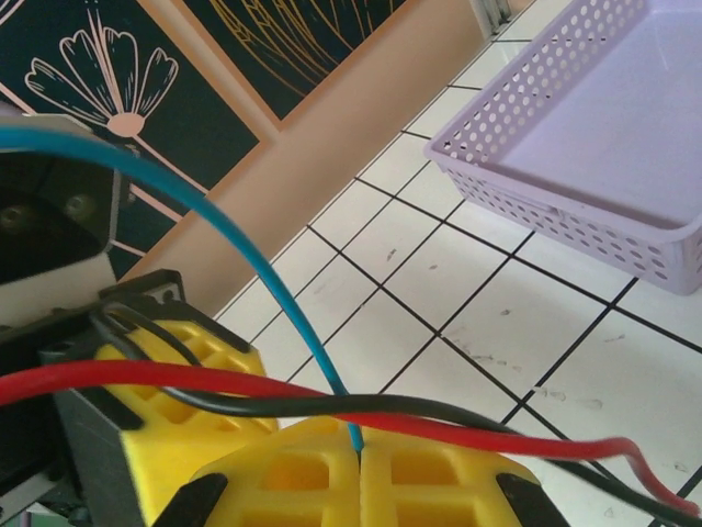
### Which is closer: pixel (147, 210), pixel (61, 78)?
pixel (61, 78)

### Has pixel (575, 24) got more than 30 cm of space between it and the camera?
yes

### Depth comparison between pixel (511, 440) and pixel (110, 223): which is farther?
pixel (110, 223)

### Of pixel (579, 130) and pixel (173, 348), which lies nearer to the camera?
pixel (173, 348)

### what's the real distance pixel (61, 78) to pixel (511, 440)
61.3 cm

